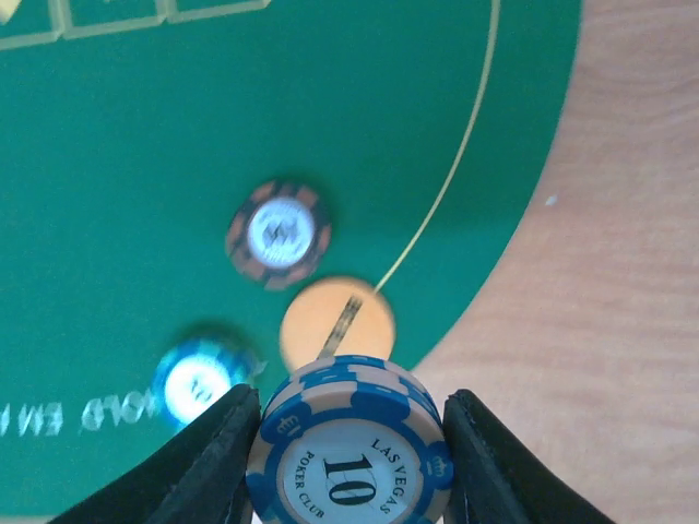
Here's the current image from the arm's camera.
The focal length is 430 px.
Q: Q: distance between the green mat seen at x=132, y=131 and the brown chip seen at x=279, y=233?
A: ~7.9 centimeters
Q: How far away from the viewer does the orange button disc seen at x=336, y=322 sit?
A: Roughly 18.5 centimeters from the viewpoint.
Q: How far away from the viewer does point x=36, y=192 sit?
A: Close to 18.6 centimeters.
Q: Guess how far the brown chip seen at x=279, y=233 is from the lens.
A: I'd estimate 17.7 centimeters.
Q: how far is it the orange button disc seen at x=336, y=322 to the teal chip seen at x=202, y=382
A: About 6.1 centimeters apart.
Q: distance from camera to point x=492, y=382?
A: 19.3 centimeters.
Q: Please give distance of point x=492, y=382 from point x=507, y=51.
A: Roughly 14.5 centimeters in a straight line.
